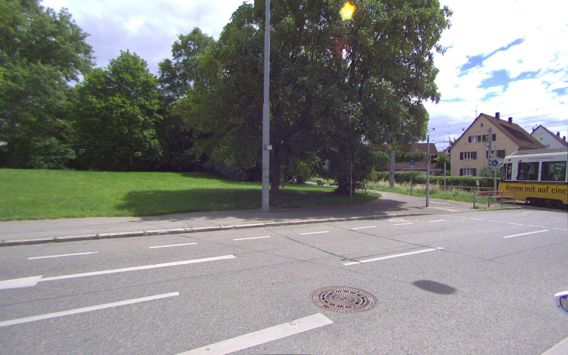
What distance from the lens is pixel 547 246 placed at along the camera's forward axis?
682 centimetres

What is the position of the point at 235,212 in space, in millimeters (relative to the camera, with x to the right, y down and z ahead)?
(-1960, 1207, 11147)

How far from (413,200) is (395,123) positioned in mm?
6295

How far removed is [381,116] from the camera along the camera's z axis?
1450 cm

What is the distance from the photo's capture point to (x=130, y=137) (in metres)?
32.9

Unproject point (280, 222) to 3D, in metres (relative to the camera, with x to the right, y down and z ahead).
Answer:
(-0.21, 1.39, 9.85)

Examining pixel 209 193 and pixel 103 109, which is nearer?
pixel 209 193

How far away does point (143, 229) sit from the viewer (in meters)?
7.78

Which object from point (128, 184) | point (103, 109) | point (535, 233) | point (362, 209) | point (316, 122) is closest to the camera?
point (535, 233)

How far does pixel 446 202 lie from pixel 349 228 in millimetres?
12238

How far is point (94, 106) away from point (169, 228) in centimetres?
3150

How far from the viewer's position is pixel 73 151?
38.5 meters

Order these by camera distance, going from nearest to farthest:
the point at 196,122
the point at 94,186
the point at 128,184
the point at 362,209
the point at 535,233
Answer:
the point at 535,233 → the point at 362,209 → the point at 196,122 → the point at 94,186 → the point at 128,184

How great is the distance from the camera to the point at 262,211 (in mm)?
11645

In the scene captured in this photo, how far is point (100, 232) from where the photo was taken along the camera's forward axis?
7288 millimetres

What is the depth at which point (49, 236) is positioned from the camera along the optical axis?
22.3ft

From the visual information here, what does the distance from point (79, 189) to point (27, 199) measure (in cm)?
412

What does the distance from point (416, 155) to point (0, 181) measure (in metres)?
79.0

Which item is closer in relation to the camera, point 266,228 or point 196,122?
point 266,228

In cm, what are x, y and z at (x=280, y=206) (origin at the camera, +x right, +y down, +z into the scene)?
(-24, 119, 1358)

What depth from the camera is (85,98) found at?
32.9 meters

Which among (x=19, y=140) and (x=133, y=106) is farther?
(x=19, y=140)

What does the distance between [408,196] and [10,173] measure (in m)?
29.9
